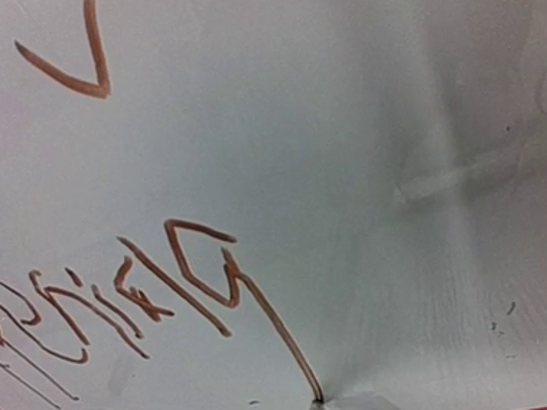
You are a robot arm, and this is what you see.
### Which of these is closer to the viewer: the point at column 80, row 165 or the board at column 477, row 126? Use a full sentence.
Weighing the point at column 80, row 165 against the board at column 477, row 126 for camera distance, the nearer is the board at column 477, row 126.

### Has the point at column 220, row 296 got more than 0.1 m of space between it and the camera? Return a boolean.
true

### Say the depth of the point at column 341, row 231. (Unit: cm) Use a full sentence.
The camera sees the point at column 341, row 231 at a depth of 10.1 cm.

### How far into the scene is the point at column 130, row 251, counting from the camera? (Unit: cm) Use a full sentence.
The camera is separated from the point at column 130, row 251 by 11.9 cm.

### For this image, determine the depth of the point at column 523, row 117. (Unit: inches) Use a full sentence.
In camera coordinates, the point at column 523, row 117 has a depth of 2.9 in.

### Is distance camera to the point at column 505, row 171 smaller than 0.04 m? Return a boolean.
false

